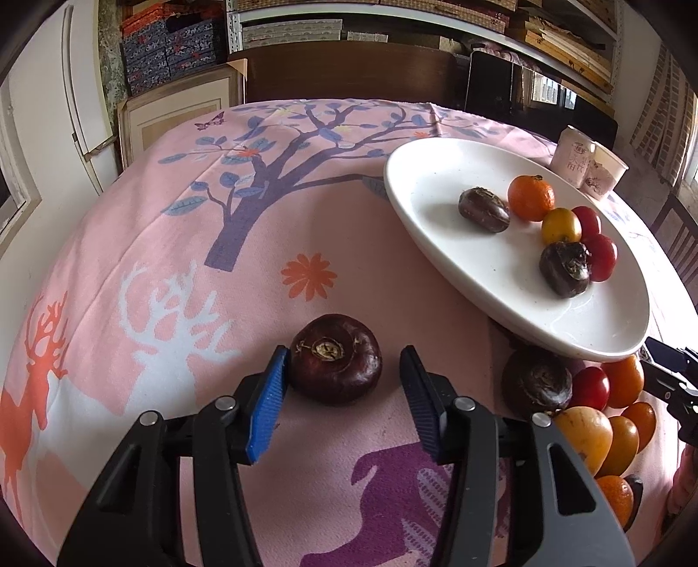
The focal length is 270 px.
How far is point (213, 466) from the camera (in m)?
0.05
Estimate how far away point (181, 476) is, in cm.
8.2
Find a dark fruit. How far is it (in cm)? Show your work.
Location: (335, 365)
Edges: (290, 356), (382, 362)
Size in pixels = sqrt((382 - 290)^2 + (362 - 356)^2) = 92 px
Actual size: about 3.8 cm
Distance from the camera = focal length * actual size / size in pixels = 270 * 3.8 / 92 = 11.2 cm
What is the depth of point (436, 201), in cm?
19.7
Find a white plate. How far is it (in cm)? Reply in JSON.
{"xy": [495, 280], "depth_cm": 14.8}
